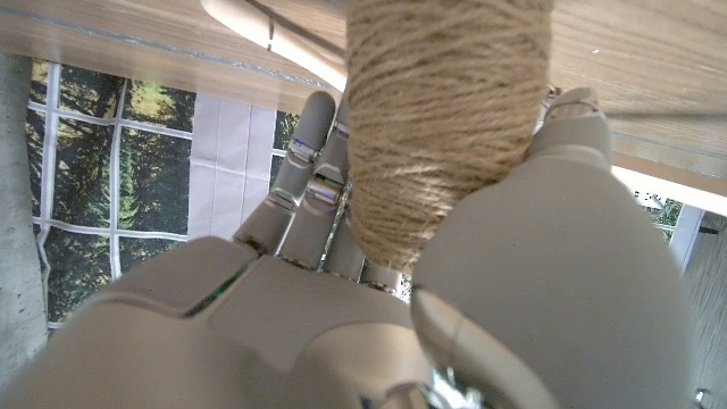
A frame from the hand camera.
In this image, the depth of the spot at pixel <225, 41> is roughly 22 cm.
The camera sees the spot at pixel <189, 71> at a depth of 34 cm.
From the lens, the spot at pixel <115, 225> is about 50 cm away.
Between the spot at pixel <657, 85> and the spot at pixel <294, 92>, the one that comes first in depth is the spot at pixel <657, 85>.
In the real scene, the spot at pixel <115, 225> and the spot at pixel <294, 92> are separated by 46 cm, point to point.
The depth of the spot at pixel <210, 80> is 37 cm.
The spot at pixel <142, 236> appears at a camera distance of 52 cm.
